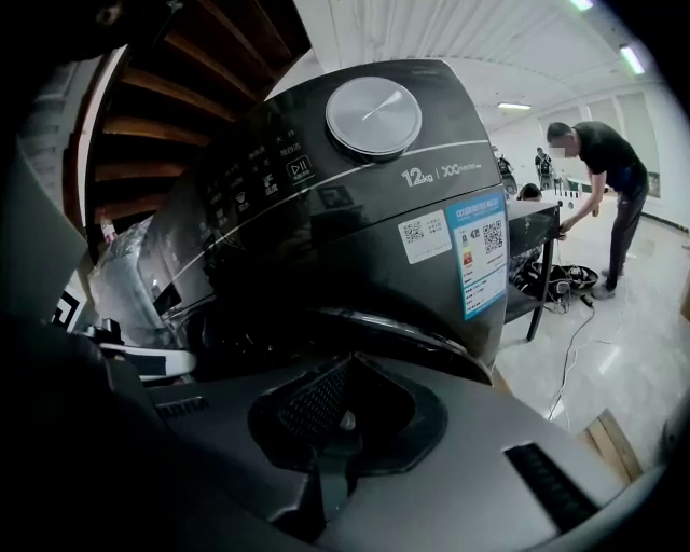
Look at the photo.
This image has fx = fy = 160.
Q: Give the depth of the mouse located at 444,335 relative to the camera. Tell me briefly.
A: The camera can't see the mouse from here.
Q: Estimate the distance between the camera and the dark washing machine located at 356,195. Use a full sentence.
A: The picture puts the dark washing machine located at 356,195 at a depth of 10.7 cm.
